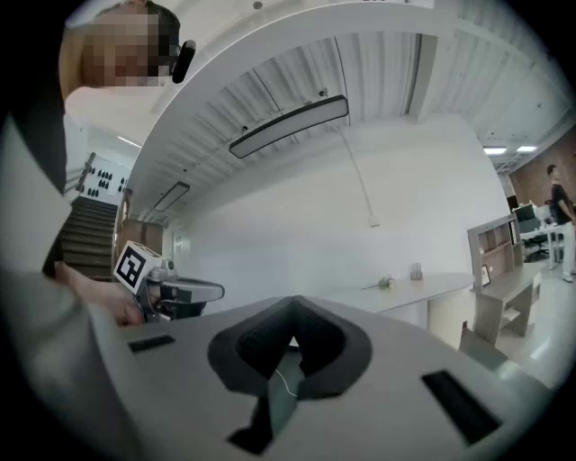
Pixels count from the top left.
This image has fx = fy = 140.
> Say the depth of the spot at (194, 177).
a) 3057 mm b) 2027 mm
b
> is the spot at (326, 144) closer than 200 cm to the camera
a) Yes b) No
a
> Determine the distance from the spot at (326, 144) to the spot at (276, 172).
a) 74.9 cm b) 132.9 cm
a
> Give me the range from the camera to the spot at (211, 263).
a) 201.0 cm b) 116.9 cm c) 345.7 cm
a
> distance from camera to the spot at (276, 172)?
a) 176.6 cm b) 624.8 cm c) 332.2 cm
a
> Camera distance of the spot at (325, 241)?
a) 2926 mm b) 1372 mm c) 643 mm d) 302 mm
b
